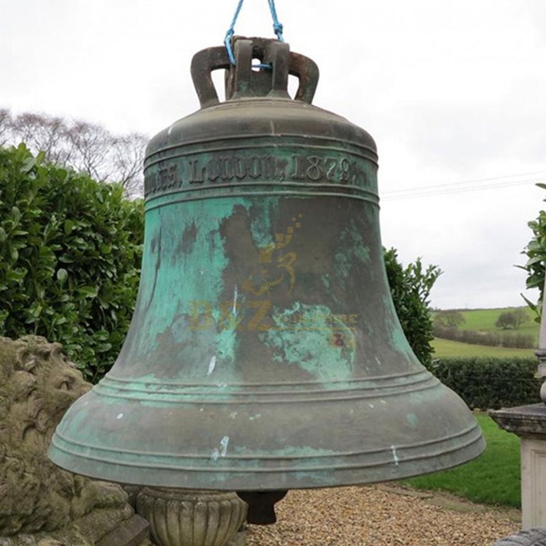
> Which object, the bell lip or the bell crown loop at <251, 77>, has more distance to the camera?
bell crown loop
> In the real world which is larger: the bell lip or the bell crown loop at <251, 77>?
bell lip
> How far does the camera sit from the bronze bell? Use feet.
6.3
